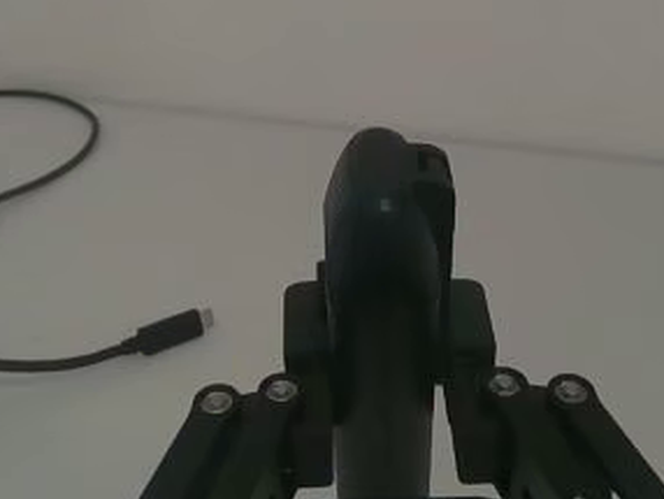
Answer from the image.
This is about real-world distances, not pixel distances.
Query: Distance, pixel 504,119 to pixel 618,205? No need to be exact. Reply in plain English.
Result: 10cm
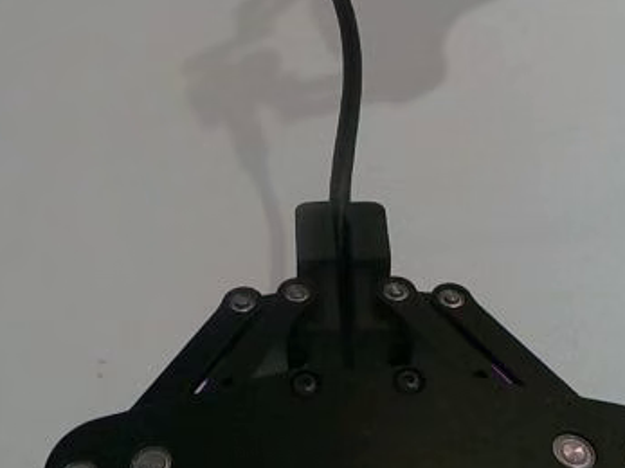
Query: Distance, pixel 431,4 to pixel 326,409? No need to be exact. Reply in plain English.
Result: 28cm
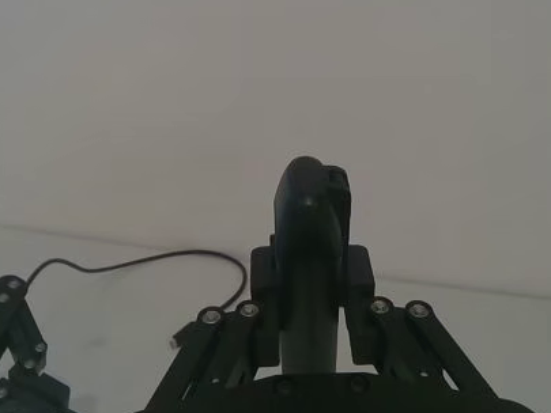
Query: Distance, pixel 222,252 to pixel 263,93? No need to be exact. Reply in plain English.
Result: 22cm
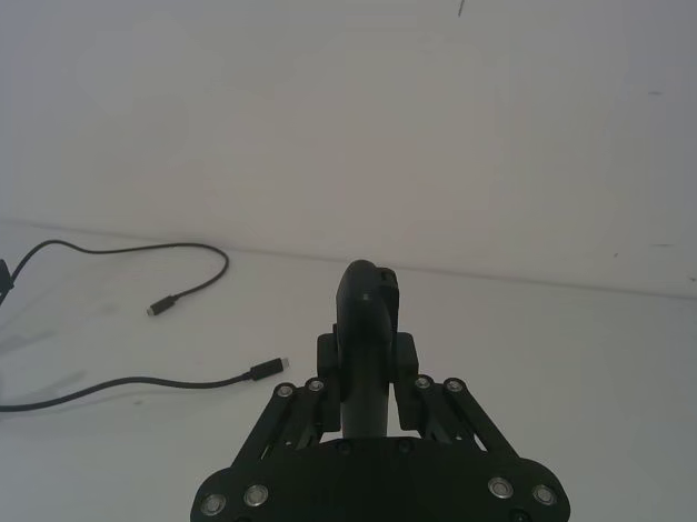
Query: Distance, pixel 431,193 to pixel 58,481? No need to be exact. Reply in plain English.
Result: 49cm
